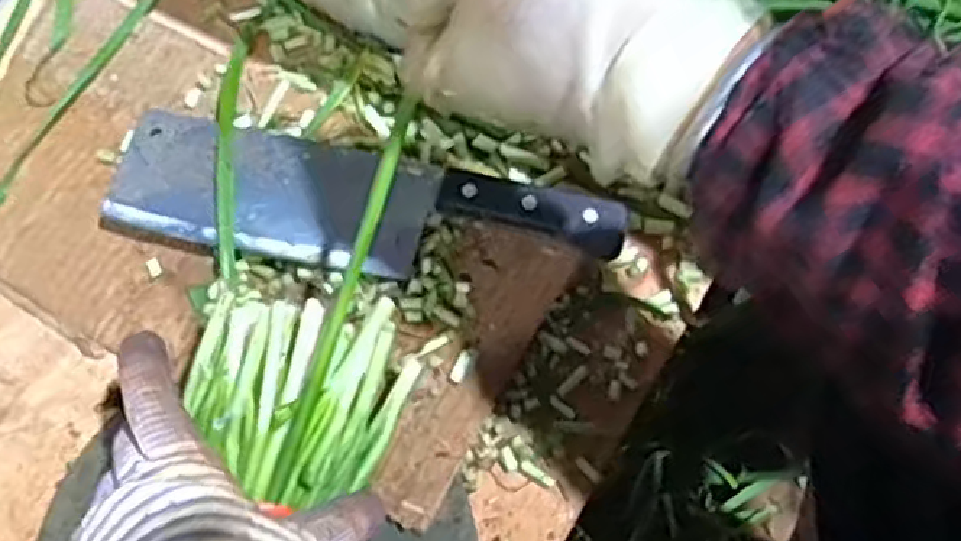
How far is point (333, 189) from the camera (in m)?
0.461
